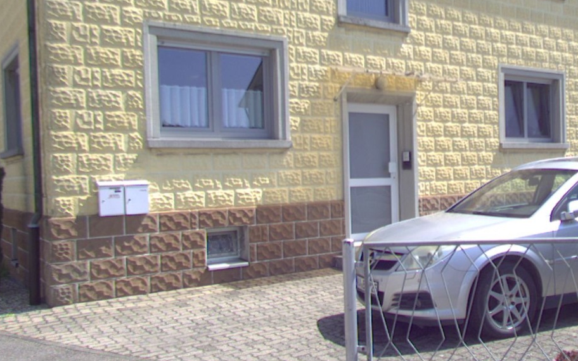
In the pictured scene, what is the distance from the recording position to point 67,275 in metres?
7.39

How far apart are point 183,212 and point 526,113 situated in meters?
6.84

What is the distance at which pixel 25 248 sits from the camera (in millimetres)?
8698

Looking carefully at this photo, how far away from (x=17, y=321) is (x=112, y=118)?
9.92 feet

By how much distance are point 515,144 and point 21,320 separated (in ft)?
26.4

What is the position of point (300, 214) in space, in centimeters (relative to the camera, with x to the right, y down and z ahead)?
(17, 45, 879)

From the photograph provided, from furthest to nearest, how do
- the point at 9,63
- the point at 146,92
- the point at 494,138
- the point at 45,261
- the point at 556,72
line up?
the point at 556,72
the point at 494,138
the point at 9,63
the point at 146,92
the point at 45,261

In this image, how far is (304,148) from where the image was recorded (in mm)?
8872

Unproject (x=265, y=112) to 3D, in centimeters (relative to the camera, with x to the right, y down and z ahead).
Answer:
(-29, -91, 887)

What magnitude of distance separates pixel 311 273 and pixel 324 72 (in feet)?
9.09

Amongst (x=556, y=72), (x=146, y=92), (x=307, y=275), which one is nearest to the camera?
(x=146, y=92)

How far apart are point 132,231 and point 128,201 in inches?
13.5

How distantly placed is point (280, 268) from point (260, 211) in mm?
811

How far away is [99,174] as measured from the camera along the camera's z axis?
7.63 metres

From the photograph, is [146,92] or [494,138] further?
[494,138]

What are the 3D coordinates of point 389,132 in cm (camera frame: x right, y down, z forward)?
(161, -75, 997)

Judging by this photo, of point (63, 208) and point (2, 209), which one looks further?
point (2, 209)

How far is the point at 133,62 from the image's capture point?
25.6 ft

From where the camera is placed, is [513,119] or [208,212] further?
[513,119]

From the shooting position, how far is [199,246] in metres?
8.16

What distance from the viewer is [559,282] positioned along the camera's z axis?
5020 mm

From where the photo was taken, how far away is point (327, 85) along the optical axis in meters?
9.07

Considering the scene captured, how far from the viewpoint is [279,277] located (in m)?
8.56
